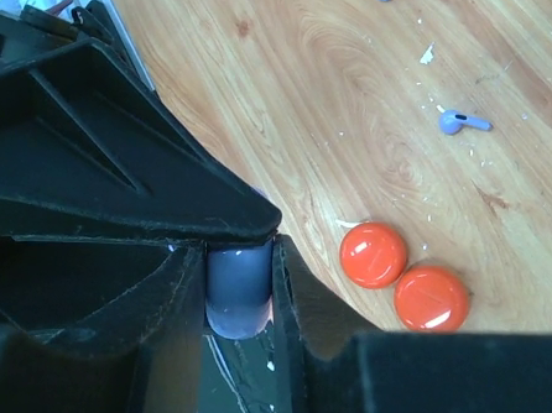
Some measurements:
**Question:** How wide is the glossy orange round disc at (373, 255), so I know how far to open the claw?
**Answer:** About 1.9 in, judging by the image.

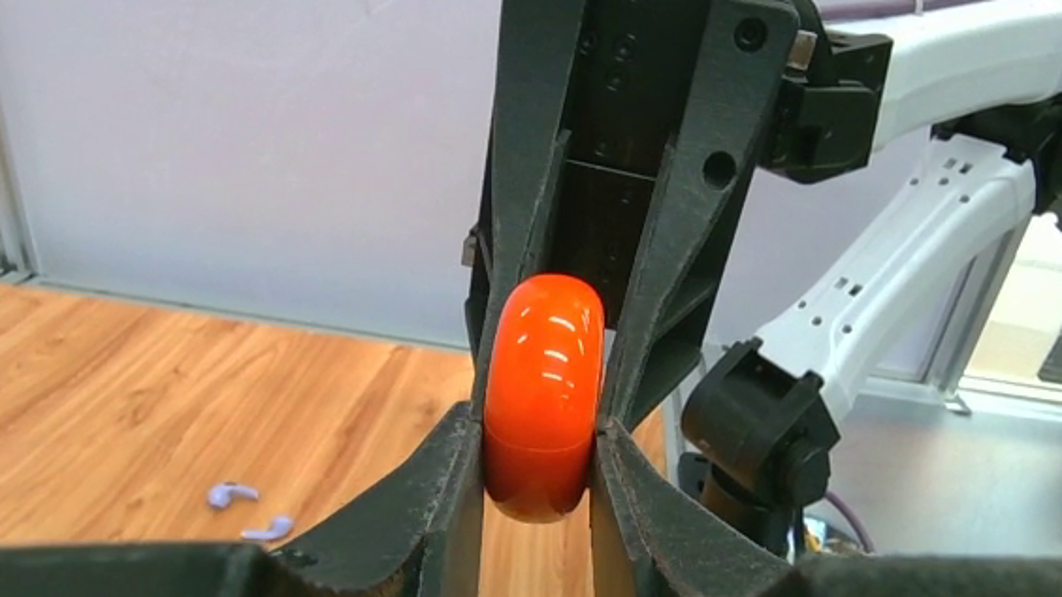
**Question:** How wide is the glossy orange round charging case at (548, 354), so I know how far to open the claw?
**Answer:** About 0.8 in, judging by the image.

